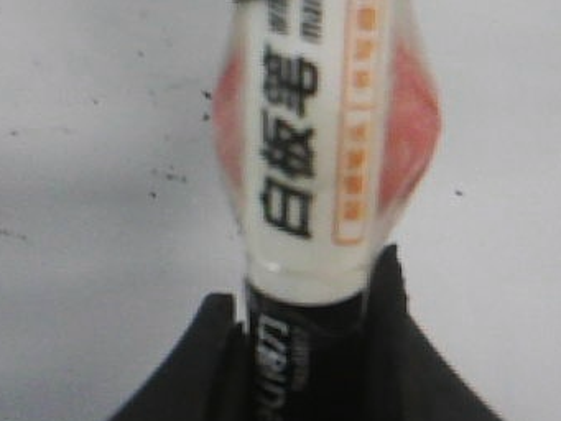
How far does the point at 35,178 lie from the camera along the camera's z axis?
7.07 inches

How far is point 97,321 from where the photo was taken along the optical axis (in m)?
0.208

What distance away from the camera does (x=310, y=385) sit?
10.1 cm

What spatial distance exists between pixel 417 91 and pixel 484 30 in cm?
6.5

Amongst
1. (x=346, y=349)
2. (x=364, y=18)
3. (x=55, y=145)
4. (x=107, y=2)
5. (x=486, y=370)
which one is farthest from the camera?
(x=486, y=370)

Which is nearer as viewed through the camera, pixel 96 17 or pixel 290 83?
pixel 290 83

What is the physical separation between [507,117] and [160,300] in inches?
3.72

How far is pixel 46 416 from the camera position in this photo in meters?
0.234

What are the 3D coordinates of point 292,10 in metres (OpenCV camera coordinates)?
(0.001, -0.019, 0.077)

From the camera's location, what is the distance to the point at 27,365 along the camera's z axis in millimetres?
220

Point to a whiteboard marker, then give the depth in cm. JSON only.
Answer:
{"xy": [313, 165], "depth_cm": 8.5}

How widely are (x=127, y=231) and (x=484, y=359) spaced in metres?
0.097

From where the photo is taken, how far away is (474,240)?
0.608ft

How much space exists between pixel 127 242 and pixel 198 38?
5.7cm

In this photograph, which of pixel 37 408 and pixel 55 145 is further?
pixel 37 408

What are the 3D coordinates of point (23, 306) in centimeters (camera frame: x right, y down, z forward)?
(-6.4, 2.4, 20.6)

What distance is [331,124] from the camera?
0.272 ft

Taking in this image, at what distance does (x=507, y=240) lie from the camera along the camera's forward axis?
18.5cm
